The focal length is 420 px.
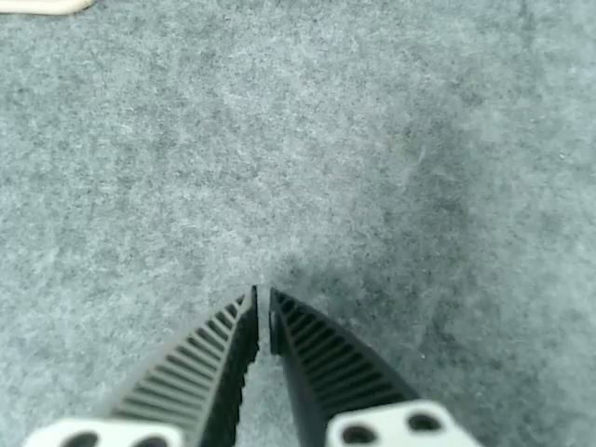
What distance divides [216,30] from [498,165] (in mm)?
106

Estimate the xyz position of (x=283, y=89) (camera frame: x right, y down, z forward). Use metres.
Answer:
(-0.001, -0.043, 0.142)

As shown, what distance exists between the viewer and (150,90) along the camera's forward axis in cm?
14.0

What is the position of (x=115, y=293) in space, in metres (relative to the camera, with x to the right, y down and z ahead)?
(-0.054, 0.024, 0.133)

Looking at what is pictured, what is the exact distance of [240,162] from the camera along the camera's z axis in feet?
0.457

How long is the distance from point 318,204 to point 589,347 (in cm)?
10.2

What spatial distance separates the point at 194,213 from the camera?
0.137 meters

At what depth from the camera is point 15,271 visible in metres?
0.132

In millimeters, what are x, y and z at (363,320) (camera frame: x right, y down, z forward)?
(24, 33, 137)

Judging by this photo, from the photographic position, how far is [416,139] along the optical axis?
0.143 meters

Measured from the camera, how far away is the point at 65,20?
14.1 cm

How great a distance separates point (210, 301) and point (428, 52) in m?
0.111

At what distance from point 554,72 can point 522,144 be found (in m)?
0.029

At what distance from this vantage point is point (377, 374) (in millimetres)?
82

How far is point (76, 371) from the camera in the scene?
0.427 ft

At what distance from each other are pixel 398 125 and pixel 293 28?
4.8cm

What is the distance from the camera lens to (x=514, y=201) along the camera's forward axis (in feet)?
0.471

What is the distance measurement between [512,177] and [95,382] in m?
0.150
